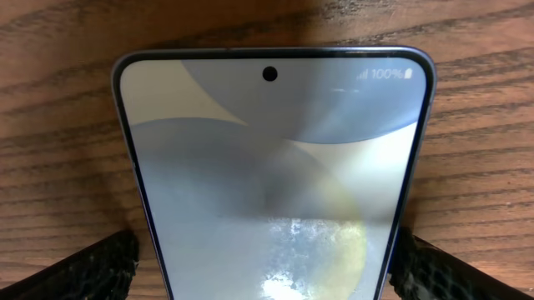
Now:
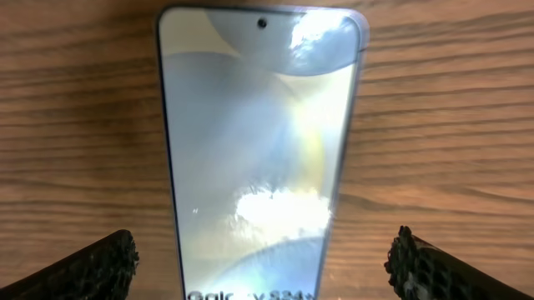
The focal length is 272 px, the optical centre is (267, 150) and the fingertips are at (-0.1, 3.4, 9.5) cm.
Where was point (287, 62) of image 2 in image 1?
[312, 126]
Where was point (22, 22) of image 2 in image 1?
out of view
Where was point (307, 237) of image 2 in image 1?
out of view
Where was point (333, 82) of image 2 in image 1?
[383, 149]
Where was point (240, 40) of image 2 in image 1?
[240, 100]
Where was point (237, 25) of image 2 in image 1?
[232, 80]
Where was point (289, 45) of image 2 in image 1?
[313, 103]
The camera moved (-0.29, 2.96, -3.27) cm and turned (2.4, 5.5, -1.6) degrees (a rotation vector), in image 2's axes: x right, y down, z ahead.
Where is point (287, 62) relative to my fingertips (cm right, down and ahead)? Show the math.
In image 1: (312, 126)
Lens distortion: small
Without the rotation = (312, 126) rotated by (-2.4, -5.5, 1.6) degrees = (286, 139)
Shift in y = 139 - 62 = 77 px
Pixels from centre = 139 - 150 = -11 px
Depth = (focal length * move down - pixels from centre * move ahead) / shift = (272 * 2.96 - (-11) * (-3.27)) / 77 = (805.12 - 35.97) / 77 = 769.15 / 77 = 10.0 cm
Right of the camera = (x - centre x) * depth / focal length = (287 - 267) * 10.0 / 272 = 0.7 cm
Down from the camera = (y - centre y) * depth / focal length = (62 - 150) * 10.0 / 272 = -3.2 cm
Offset = (right, down, depth) - fingertips = (0.7, -3.2, 10.0) - (-0.1, 3.4, 9.5) = (0.8, -6.6, 0.5) cm
Is that point where the fingertips would close? no
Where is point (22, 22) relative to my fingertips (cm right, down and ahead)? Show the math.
In image 1: out of view, so can't triangulate
Depth ~ 9.7 cm
Right of the camera = (x - centre x) * depth / focal length = (22 - 267) * 9.7 / 272 = -8.7 cm
Down from the camera = (y - centre y) * depth / focal length = (22 - 150) * 9.7 / 272 = -4.6 cm
Offset = (right, down, depth) - fingertips = (-8.7, -4.6, 9.7) - (-0.1, 3.4, 9.5) = (-8.6, -8.0, 0.2) cm
Is that point where the fingertips would close? no
